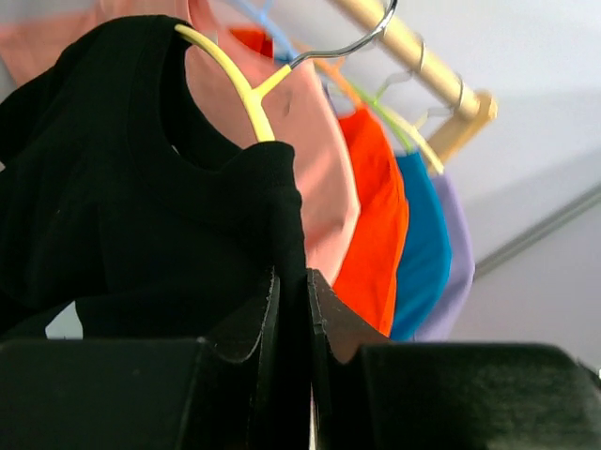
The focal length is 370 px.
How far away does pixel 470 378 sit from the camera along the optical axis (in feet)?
0.10

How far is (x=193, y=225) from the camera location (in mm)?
185

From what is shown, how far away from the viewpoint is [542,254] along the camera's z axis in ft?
3.02

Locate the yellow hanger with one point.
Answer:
(239, 89)

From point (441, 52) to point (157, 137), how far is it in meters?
0.54

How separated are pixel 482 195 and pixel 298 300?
0.84 metres

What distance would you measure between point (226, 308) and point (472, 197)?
0.81 meters

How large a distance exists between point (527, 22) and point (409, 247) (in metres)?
0.45

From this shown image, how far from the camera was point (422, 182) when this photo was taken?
16.25 inches

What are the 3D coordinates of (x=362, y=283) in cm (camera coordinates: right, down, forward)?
(6.7, 6.1, 40.4)

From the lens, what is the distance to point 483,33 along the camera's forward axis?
573 mm

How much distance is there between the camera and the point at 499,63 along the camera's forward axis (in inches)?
24.18

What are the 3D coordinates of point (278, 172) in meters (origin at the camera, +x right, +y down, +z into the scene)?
(-0.010, -0.024, 0.159)

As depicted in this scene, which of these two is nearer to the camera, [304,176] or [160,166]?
[160,166]

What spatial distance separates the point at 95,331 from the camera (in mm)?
184

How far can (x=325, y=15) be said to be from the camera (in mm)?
507

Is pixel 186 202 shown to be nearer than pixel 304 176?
Yes

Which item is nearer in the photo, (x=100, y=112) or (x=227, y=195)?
(x=227, y=195)
